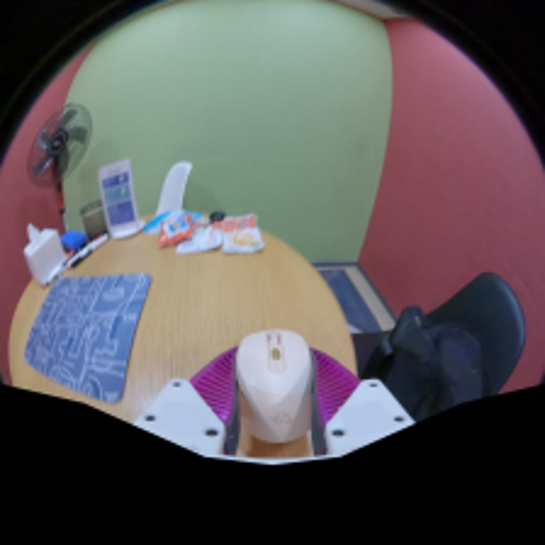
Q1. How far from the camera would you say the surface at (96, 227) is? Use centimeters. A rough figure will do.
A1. 42 cm

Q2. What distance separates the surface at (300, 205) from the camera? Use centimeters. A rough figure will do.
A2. 135 cm

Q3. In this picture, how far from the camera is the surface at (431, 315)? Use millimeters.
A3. 551 mm

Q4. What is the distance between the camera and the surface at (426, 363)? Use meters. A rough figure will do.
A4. 0.26 m

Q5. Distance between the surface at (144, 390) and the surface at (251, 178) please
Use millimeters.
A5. 1223 mm

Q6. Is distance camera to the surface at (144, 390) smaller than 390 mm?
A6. yes

